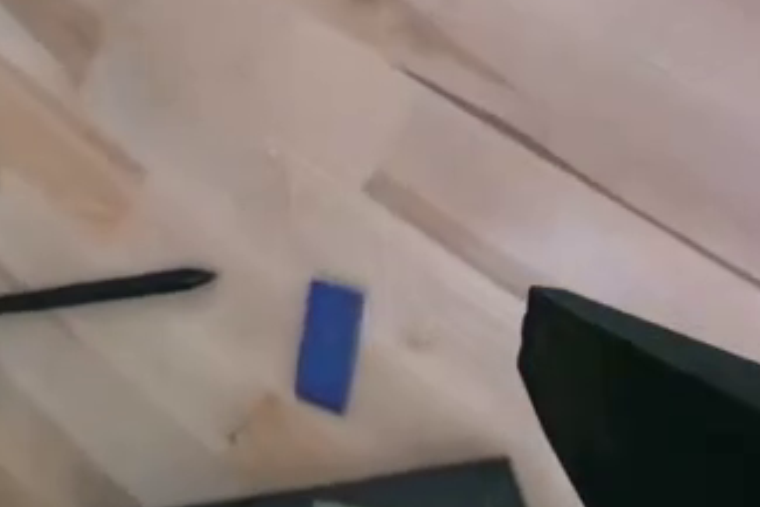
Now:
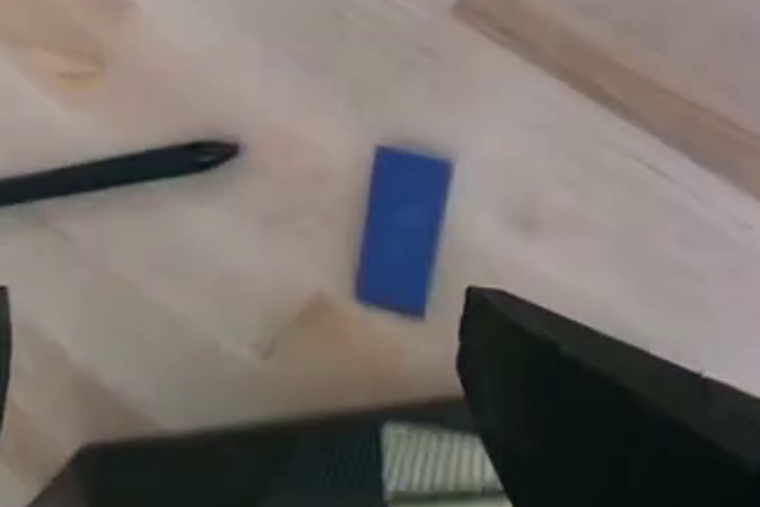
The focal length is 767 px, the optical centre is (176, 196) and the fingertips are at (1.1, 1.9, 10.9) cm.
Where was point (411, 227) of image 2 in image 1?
[336, 341]
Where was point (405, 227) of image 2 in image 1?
[332, 341]
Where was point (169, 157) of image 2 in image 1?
[162, 279]
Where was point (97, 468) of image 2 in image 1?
out of view
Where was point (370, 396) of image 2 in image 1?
[306, 478]
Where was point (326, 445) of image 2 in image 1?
[270, 505]
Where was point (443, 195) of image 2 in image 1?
[358, 318]
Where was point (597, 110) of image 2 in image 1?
[460, 264]
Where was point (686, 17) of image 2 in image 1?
[510, 206]
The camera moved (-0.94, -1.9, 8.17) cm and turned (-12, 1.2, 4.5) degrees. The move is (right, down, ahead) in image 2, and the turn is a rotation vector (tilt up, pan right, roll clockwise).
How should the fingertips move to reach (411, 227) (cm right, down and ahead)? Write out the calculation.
In image 1: (336, 341)
Lens distortion: small
Corrected for the turn = (336, 341) rotated by (12, -1.2, -4.5) degrees = (321, 167)
Disparity in x = 321 - 411 = -90 px
Pixels from centre = 321 - 176 = 145 px
Depth = (focal length · move right - pixels from centre · move ahead) / disparity = (767 · (-0.94) - 145 · 8.17) / (-90) = (-720.98 - 1184.65) / (-90) = -1905.63 / (-90) = 21.2 cm
Right of the camera = (x - centre x) · depth / focal length = (411 - 176) · 21.2 / 767 = 6.5 cm
Down from the camera = (y - centre y) · depth / focal length = (227 - 196) · 21.2 / 767 = 0.9 cm
Offset = (right, down, depth) - fingertips = (6.5, 0.9, 21.2) - (1.1, 1.9, 10.9) = (5.4, -1.0, 10.3) cm
Would closing now pinch that exact spot? no
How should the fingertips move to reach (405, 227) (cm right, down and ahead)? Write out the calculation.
In image 1: (332, 341)
Lens distortion: small
Corrected for the turn = (332, 341) rotated by (12, -1.2, -4.5) degrees = (317, 167)
Disparity in x = 317 - 405 = -88 px
Pixels from centre = 317 - 176 = 141 px
Depth = (focal length · move right - pixels from centre · move ahead) / disparity = (767 · (-0.94) - 141 · 8.17) / (-88) = (-720.98 - 1151.97) / (-88) = -1872.95 / (-88) = 21.3 cm
Right of the camera = (x - centre x) · depth / focal length = (405 - 176) · 21.3 / 767 = 6.4 cm
Down from the camera = (y - centre y) · depth / focal length = (227 - 196) · 21.3 / 767 = 0.9 cm
Offset = (right, down, depth) - fingertips = (6.4, 0.9, 21.3) - (1.1, 1.9, 10.9) = (5.3, -1.0, 10.4) cm
Would closing now pinch that exact spot? no
